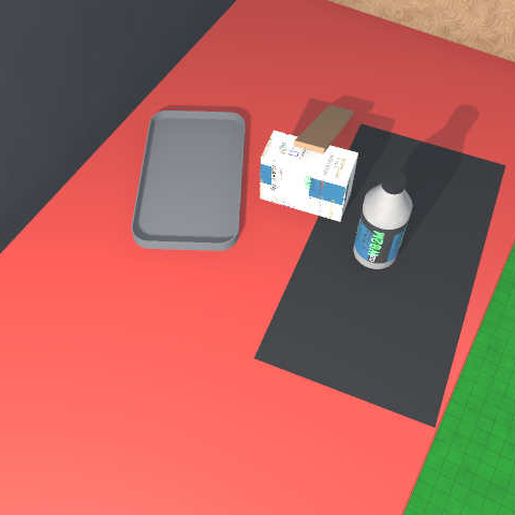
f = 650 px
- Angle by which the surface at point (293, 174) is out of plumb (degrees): 0°
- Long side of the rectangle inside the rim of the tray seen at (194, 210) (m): 0.27 meters
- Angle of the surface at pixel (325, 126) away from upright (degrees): 61°
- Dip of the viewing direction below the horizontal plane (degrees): 56°
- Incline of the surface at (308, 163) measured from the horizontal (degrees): 1°
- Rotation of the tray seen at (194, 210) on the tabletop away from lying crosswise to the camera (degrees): 88°
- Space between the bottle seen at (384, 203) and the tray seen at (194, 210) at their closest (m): 0.17 meters
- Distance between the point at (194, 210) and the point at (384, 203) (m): 0.30 meters
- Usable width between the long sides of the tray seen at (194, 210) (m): 0.15 meters
